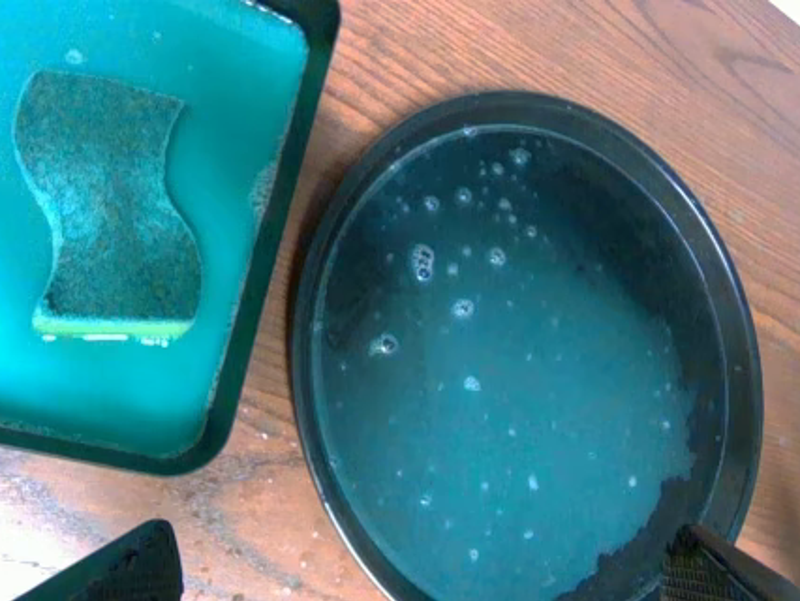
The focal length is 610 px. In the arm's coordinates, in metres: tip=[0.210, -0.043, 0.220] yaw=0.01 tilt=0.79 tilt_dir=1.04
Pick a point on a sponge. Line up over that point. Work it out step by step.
Sponge: pixel (109, 207)
Where the gripper would land: (203, 487)
Offset right in the picture ≈ -0.054 m
Offset up in the picture ≈ 0.124 m
Picture right, in the arm's axes = (cos(yaw), sin(yaw)) = (cos(0.01), sin(0.01)) = (1.000, 0.010)
Picture up, in the arm's axes = (-sin(yaw), cos(yaw)) = (-0.010, 1.000)
Move = offset right * picture right + offset up * picture up = -0.054 * (1.000, 0.010) + 0.124 * (-0.010, 1.000) = (-0.055, 0.123) m
Target = tip + move = (0.210, -0.043) + (-0.055, 0.123) = (0.155, 0.080) m
Distance to move = sqrt((-0.055)^2 + 0.123^2) = 0.135 m
Lined up already (within 0.02 m)? 0.135 >= 0.02, so no
